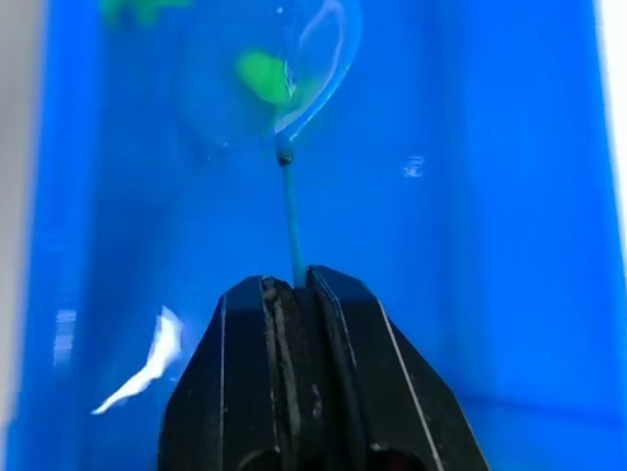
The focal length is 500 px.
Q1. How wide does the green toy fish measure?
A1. 0.014m

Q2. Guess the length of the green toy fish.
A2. 0.023m

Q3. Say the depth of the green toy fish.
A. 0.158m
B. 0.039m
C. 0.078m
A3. A

